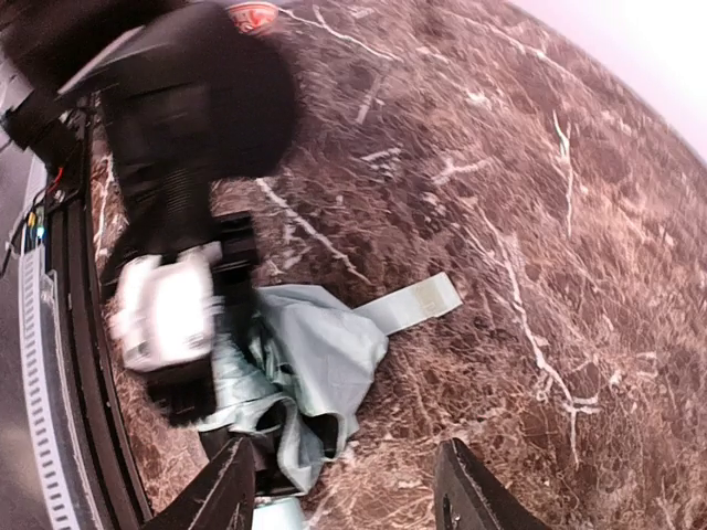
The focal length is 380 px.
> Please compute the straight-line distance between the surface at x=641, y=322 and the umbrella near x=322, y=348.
Approx. 0.272 m
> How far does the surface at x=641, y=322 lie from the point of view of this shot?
Approx. 0.255 m
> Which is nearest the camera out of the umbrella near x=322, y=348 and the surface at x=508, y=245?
The umbrella near x=322, y=348
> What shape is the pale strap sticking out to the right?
It is a long, flat, narrow strip.
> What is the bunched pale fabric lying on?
a brown marble-patterned surface
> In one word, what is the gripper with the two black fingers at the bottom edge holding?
nothing
